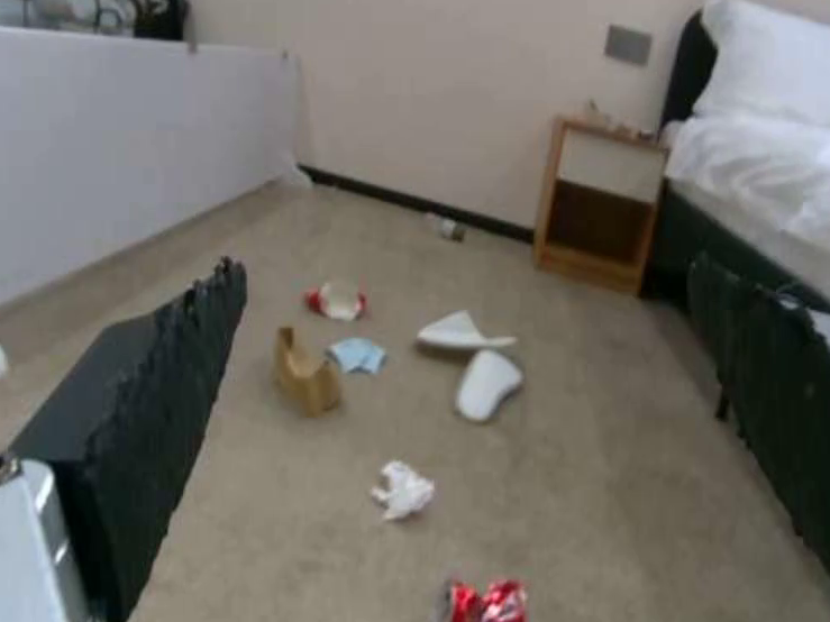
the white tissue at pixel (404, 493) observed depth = 35 inches
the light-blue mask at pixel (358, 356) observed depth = 49 inches
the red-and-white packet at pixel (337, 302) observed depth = 56 inches
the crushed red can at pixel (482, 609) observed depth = 27 inches
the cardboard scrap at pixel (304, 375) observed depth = 43 inches
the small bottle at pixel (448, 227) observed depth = 87 inches
